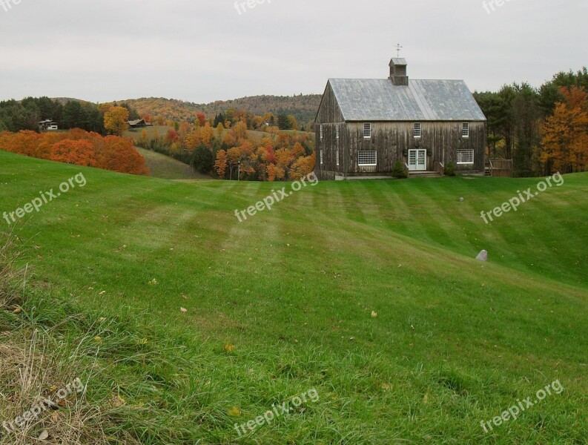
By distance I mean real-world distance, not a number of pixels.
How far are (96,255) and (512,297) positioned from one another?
946 centimetres

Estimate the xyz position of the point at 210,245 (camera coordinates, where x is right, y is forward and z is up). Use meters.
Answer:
(-2.10, 12.95, -0.57)

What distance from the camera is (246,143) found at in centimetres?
7769

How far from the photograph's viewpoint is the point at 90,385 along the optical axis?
4445 millimetres

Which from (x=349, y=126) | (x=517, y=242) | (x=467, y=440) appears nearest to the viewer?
(x=467, y=440)

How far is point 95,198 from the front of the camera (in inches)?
650

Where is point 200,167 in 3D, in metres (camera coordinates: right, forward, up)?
(-14.23, 77.81, 8.41)

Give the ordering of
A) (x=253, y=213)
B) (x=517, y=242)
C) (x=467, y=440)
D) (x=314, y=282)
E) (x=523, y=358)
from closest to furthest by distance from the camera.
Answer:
(x=467, y=440)
(x=523, y=358)
(x=314, y=282)
(x=253, y=213)
(x=517, y=242)

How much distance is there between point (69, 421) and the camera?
12.9 ft

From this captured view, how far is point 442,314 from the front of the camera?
9.97 meters

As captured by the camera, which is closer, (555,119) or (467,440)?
(467,440)

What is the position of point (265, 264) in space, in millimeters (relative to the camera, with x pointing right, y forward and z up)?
(-664, 11734, -962)

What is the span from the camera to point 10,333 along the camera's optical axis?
5.05m

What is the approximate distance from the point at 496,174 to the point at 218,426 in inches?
1992

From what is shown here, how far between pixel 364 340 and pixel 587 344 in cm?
480

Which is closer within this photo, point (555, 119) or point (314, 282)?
point (314, 282)

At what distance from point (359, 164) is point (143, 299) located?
127 ft

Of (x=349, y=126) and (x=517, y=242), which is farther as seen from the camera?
(x=349, y=126)

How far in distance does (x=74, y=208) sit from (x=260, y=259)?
5.93 m

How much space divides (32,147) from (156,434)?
5895 cm

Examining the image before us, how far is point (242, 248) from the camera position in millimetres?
13039

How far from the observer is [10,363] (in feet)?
14.5

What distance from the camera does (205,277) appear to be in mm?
9992
